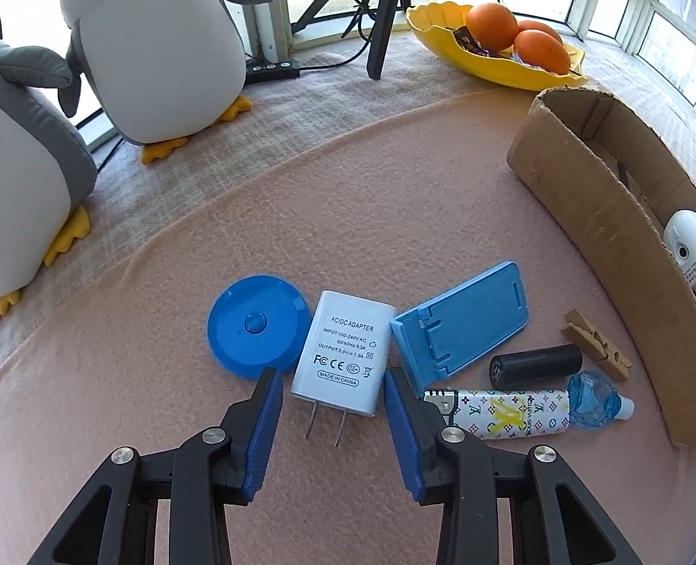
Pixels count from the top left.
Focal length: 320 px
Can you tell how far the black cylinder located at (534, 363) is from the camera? Around 12.6 centimeters.
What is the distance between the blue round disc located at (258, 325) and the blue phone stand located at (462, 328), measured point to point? Approximately 9.1 centimeters.
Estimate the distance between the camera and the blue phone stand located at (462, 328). Looks like 13.4 centimeters.
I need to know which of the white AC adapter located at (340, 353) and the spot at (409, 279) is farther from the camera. The spot at (409, 279), it's more distant.
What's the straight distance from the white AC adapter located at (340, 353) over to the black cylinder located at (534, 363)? Straight line: 9.2 centimeters.
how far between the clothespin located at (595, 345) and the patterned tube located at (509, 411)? I get 7.0 centimeters.
